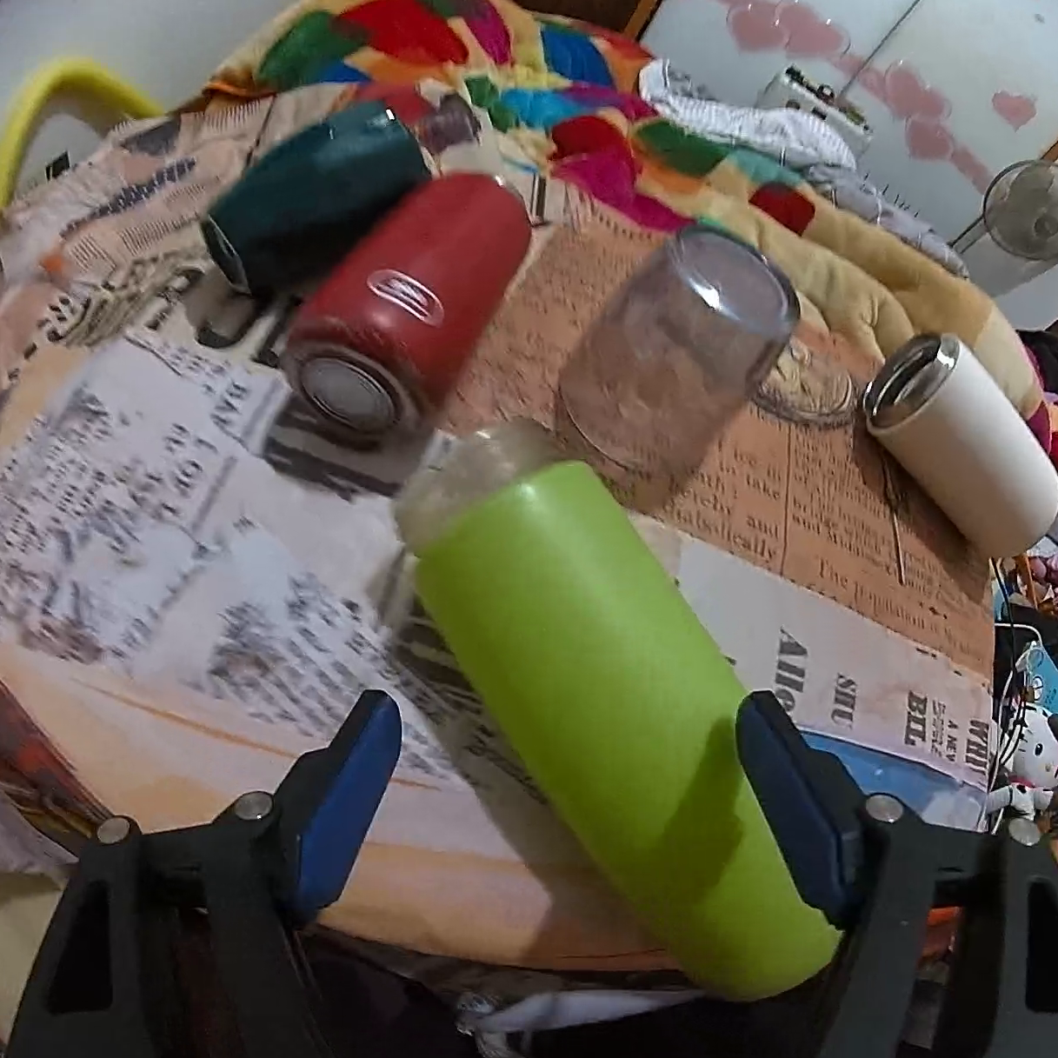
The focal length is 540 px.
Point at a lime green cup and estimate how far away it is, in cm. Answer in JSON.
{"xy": [578, 642], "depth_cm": 12.7}
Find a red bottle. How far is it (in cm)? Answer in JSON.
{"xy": [381, 342], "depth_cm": 13.8}
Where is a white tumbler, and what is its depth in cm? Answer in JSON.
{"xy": [936, 409], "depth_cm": 22.7}
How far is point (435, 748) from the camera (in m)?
0.15
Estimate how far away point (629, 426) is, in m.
0.20
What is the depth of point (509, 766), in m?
0.16
